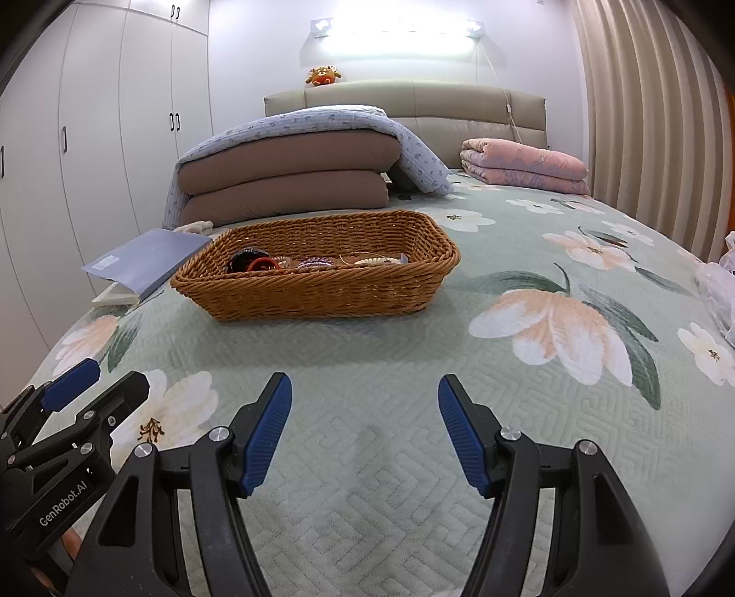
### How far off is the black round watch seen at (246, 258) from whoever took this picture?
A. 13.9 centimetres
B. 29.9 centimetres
B

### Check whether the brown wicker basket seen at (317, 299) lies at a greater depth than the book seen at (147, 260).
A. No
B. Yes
A

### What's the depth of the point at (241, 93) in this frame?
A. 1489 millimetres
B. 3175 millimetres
A

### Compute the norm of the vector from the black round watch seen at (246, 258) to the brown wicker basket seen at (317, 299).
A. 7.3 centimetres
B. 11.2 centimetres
B

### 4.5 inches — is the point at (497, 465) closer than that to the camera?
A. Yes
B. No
A

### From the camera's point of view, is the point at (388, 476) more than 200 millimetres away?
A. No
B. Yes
A

